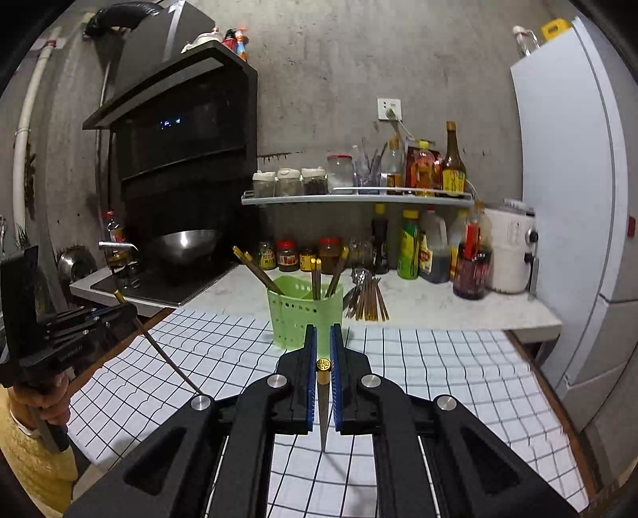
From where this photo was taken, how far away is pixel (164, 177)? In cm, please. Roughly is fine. 93
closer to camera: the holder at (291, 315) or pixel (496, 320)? holder at (291, 315)
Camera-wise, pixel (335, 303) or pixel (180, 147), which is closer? pixel (335, 303)
